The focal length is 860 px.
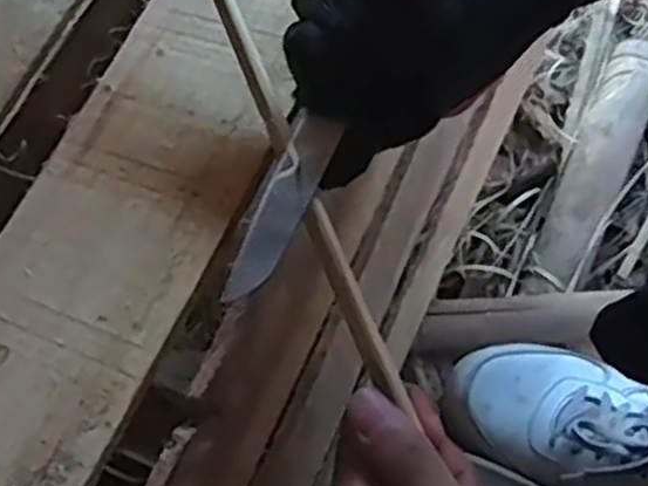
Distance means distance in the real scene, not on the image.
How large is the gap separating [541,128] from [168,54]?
480 mm

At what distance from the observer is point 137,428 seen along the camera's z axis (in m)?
0.311

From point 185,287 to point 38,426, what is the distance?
0.073 meters

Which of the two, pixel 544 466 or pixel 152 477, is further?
pixel 544 466

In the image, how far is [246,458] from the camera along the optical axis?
377 millimetres

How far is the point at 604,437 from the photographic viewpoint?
1.819ft

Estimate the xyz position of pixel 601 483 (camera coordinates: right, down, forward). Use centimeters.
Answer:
(18.0, 15.6, 55.6)

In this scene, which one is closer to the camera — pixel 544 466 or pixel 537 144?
pixel 544 466

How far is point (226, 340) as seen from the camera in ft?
1.064

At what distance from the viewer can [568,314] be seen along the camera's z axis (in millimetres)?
668

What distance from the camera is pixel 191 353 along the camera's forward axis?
1.044 feet

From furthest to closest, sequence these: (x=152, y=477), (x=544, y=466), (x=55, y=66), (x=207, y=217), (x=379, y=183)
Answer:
(x=55, y=66) > (x=544, y=466) > (x=379, y=183) > (x=207, y=217) > (x=152, y=477)

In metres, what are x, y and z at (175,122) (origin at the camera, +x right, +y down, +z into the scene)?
(-0.063, -0.051, 0.363)

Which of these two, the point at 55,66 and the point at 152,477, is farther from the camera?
the point at 55,66

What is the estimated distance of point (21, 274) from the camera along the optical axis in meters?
0.343

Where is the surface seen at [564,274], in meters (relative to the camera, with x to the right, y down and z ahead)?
(0.202, 0.027, 0.720)

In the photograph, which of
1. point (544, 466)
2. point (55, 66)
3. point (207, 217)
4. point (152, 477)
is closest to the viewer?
point (152, 477)

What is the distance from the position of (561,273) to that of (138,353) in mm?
482

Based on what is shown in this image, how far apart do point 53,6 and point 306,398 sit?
0.227 metres

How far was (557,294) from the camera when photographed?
2.245ft

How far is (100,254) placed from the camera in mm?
340

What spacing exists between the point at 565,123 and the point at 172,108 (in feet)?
1.763

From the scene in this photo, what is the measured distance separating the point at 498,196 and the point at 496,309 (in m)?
0.142
